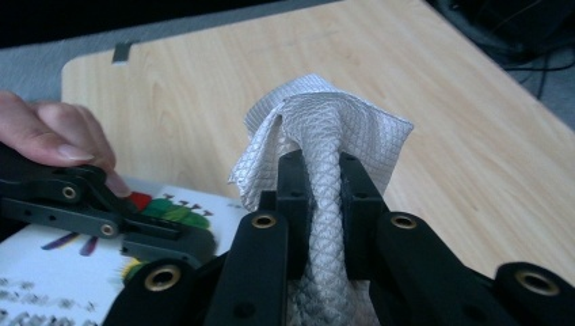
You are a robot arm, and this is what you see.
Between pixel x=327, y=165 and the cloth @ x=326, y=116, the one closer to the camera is pixel x=327, y=165.
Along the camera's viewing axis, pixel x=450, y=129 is 37.0 centimeters out.
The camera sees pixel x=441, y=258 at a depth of 5.8 centimeters.
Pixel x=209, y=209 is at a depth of 17.7 centimeters.
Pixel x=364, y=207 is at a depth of 7.5 centimeters.
